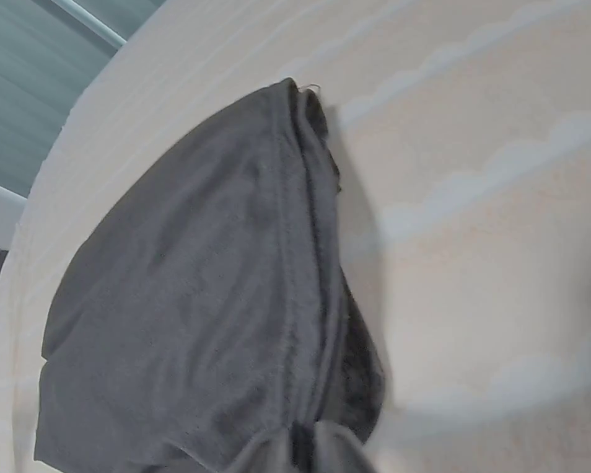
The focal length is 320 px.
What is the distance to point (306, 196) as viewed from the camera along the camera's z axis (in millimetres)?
134

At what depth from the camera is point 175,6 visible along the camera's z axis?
76.1 cm

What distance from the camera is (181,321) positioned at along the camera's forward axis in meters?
0.152

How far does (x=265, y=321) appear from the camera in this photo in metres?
0.125

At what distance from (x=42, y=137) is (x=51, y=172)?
130.6 cm

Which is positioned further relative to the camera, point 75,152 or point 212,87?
point 75,152

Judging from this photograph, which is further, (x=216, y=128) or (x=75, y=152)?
(x=75, y=152)

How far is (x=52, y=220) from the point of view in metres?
0.533

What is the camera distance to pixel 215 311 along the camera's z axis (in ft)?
0.466

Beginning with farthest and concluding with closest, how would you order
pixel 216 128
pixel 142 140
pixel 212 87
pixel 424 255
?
pixel 142 140
pixel 212 87
pixel 216 128
pixel 424 255

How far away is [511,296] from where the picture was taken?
93 mm

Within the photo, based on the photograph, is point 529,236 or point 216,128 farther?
point 216,128

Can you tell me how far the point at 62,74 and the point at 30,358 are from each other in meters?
1.733

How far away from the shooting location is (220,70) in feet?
1.011

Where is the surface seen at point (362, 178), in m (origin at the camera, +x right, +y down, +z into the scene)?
(0.032, -0.028, 0.149)

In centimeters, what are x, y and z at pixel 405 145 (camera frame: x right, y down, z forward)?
(5.1, -4.2, 14.3)

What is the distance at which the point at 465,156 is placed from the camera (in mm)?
123

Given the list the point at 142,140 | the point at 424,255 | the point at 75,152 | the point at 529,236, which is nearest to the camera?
the point at 529,236

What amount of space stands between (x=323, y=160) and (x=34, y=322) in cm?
49.2

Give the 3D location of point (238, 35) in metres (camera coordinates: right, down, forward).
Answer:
(-0.064, -0.228, 0.329)

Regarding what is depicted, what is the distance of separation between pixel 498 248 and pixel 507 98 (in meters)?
0.072

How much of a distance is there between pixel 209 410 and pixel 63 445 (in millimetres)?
179

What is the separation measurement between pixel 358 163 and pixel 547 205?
3.38 inches
